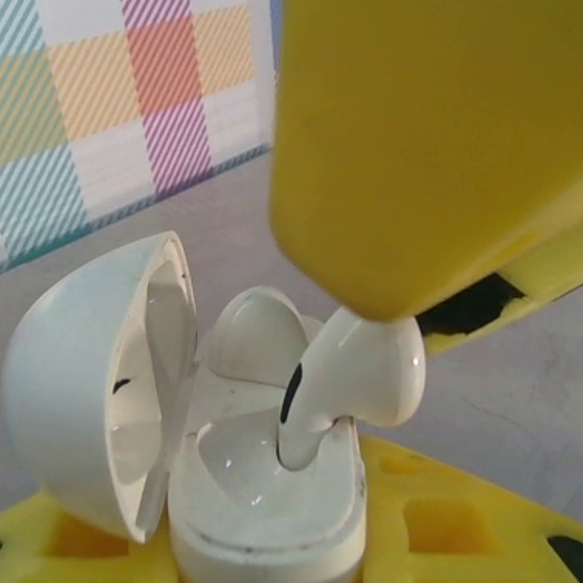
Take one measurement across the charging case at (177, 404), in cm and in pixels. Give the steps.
Actual size ≈ 4.1 cm
Opposite edges: (37, 301), (365, 542)
Size in the image = √((365 - 37)² + (542 - 301)²) = 407 px
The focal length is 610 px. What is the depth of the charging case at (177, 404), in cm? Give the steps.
Distance = focal length · actual size / size in the image = 610 · 4.1 / 407 = 6.1 cm
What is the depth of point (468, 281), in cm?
4.8
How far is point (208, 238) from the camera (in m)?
0.56
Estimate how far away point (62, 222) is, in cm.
59.1
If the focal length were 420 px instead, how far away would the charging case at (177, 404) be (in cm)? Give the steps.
Distance = focal length · actual size / size in the image = 420 · 4.1 / 407 = 4.2 cm
